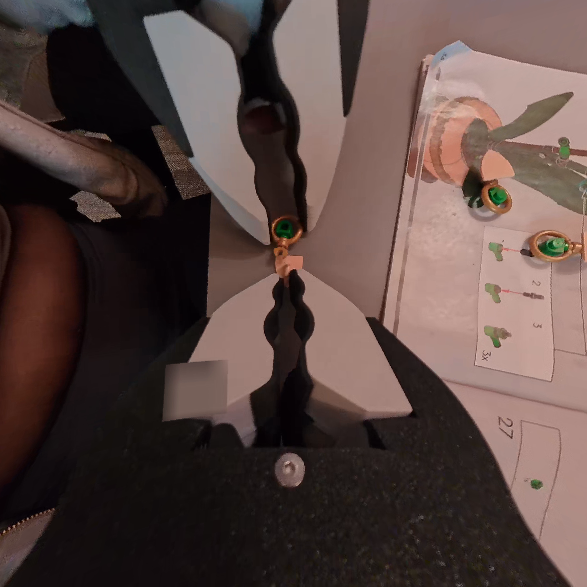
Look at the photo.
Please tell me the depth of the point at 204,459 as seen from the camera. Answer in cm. about 5.0 cm
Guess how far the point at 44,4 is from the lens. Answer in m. about 0.156 m
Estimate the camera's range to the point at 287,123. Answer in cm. about 12.1 cm
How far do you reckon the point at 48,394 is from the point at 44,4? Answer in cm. about 24.7 cm
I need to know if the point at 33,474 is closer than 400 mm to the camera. yep
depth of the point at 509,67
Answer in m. about 0.160 m
